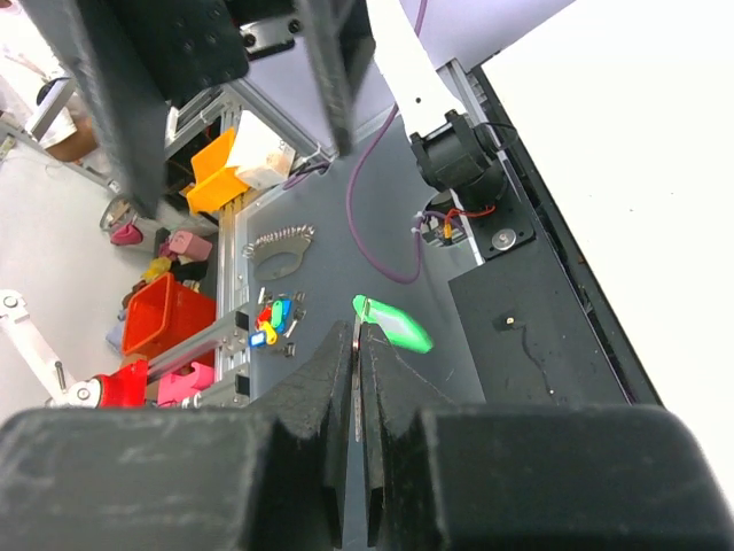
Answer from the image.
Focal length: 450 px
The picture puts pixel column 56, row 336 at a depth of 2072 millimeters.
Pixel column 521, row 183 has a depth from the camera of 597 millimeters.
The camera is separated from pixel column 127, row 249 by 2633 millimeters.
